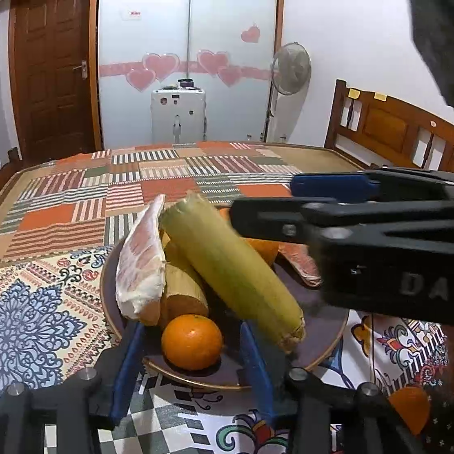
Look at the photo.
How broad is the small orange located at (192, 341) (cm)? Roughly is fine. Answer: approximately 3 centimeters
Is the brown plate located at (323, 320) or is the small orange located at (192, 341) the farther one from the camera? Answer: the brown plate
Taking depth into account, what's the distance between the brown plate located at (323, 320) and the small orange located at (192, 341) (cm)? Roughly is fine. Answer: approximately 10 centimeters
